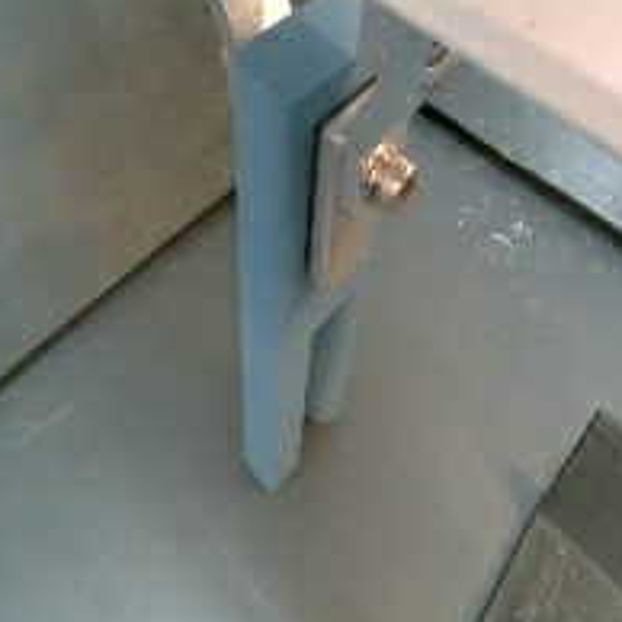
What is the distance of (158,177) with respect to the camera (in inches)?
10.82

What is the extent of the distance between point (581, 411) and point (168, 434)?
199mm

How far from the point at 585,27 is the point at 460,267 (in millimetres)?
232

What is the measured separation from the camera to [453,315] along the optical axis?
0.906 ft

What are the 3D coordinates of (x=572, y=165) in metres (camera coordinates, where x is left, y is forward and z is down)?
(-0.155, 0.313, -0.065)

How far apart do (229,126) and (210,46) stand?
0.036m

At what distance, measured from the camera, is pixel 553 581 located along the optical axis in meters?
0.205

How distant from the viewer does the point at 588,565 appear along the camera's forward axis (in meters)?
0.209

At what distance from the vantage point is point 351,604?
20.1cm

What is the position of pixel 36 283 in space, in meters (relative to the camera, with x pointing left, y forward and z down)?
(0.136, 0.238, -0.010)

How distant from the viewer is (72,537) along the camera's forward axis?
0.204 metres

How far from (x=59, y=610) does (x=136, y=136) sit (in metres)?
0.179

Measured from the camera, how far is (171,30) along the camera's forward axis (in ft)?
0.910

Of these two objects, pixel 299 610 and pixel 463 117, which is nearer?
pixel 299 610

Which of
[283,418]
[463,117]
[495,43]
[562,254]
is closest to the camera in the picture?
[495,43]

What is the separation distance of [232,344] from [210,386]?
0.022 meters

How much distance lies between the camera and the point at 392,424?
9.52 inches

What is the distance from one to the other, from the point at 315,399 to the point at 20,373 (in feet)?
0.484

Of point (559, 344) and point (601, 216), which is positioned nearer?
point (559, 344)

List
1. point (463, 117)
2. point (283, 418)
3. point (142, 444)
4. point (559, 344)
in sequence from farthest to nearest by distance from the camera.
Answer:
point (463, 117) > point (559, 344) > point (142, 444) > point (283, 418)

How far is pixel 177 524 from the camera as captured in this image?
8.28 inches

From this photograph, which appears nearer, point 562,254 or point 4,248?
point 4,248

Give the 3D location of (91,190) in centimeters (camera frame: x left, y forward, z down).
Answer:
(11.4, 25.3, -4.7)
